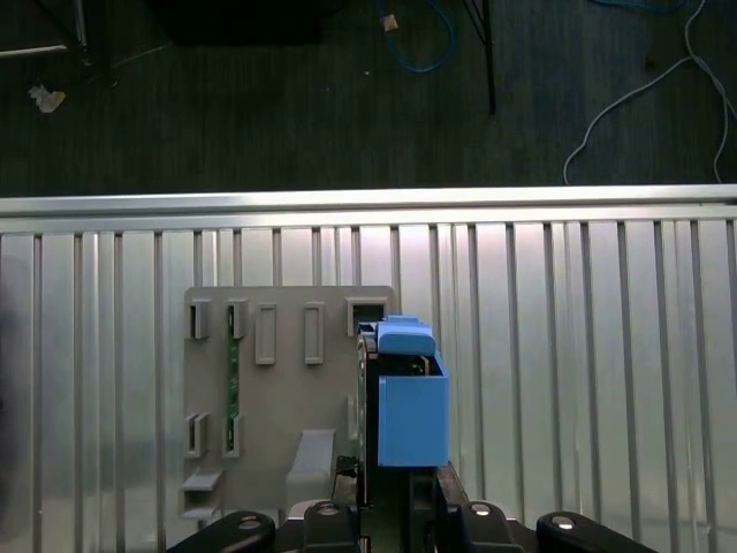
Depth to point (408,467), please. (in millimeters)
126 mm
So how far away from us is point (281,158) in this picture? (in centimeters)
128.1 cm
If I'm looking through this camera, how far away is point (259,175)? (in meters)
1.278 m
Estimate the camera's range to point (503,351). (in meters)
0.462 m
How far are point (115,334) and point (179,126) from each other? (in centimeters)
100.4 cm
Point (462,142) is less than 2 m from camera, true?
yes
